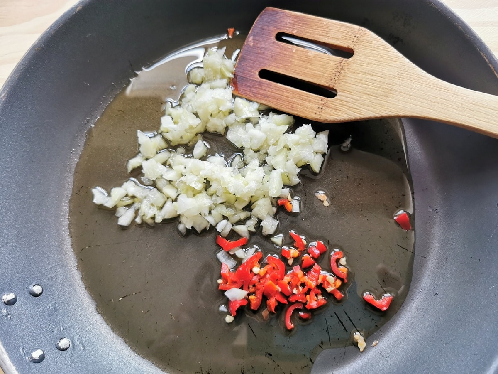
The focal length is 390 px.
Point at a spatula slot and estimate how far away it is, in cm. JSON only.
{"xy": [314, 45], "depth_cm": 26.5}
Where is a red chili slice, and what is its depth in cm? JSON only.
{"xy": [230, 242], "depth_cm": 23.0}
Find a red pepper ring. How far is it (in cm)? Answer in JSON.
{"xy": [336, 268], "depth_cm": 22.6}
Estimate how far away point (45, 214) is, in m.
0.238
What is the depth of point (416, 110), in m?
0.217
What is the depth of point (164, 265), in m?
0.232
